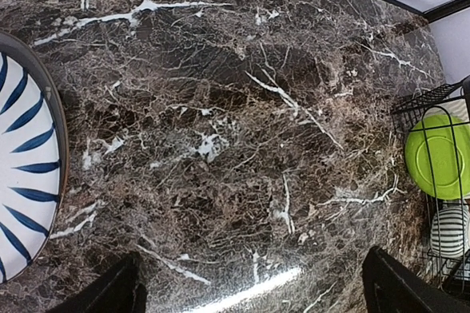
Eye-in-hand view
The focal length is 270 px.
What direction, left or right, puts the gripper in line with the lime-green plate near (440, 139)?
Right!
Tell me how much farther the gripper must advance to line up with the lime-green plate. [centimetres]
25.8 centimetres more.
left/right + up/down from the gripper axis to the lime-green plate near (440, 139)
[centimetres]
The gripper should go 29.7 centimetres to the right and 8.4 centimetres down.
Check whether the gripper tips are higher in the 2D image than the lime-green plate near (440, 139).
No.
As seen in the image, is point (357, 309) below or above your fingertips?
Point (357, 309) appears below the fingertips in the image.
